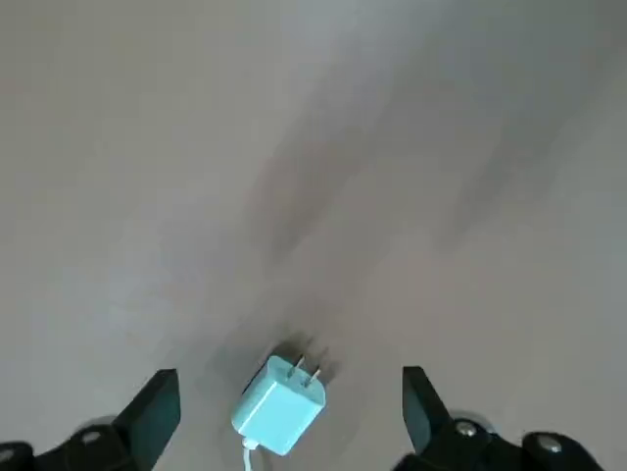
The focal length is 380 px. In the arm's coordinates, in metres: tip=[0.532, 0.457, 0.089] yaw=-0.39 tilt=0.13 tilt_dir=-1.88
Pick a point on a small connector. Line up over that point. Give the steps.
Small connector: pixel (284, 397)
Going straight down, the gripper lands at: (299, 293)
Error right in the picture ~ -0.009 m
Error up in the picture ~ -0.054 m
Picture right, in the arm's axes = (cos(yaw), sin(yaw)) = (cos(-0.39), sin(-0.39)) = (0.925, -0.380)
Picture up, in the arm's axes = (-sin(yaw), cos(yaw)) = (0.380, 0.925)
Move = error right * picture right + error up * picture up = -0.009 * (0.925, -0.380) + (-0.054) * (0.380, 0.925) = (-0.029, -0.047) m
New position = tip + move = (0.532, 0.457) + (-0.029, -0.047) = (0.503, 0.410) m
Distance to move = sqrt((-0.029)**2 + (-0.047)**2) = 0.055 m
Lined up before the move (within 0.02 m)? 0.055 >= 0.02, so no
